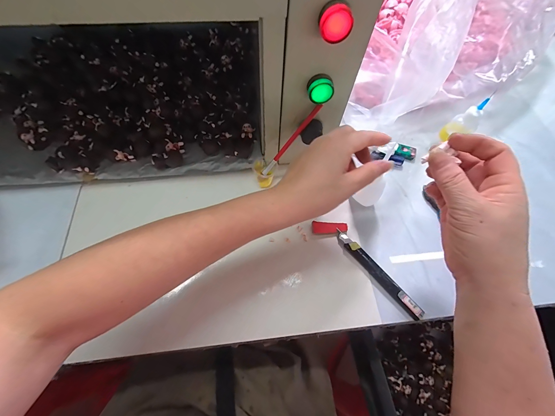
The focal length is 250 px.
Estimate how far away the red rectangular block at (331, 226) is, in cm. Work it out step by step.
Opposite edges: (311, 227), (347, 227)
Real span across the line of sight ≈ 5.1 cm
Span in pixels = 347 − 311 = 36 px
Distance = focal length × real span / span in pixels = 250 × 5.1 / 36 = 35.4 cm
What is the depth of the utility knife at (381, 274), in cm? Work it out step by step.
Opposite edges: (338, 234), (420, 318)
Real span across the line of sight ≈ 15.3 cm
Span in pixels = √((420 − 338)² + (318 − 234)²) = 117 px
Distance = focal length × real span / span in pixels = 250 × 15.3 / 117 = 32.7 cm
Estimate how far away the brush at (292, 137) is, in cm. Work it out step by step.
Opposite edges: (321, 104), (263, 175)
Real span across the line of sight ≈ 12.6 cm
Span in pixels = √((321 − 263)² + (175 − 104)²) = 92 px
Distance = focal length × real span / span in pixels = 250 × 12.6 / 92 = 34.2 cm
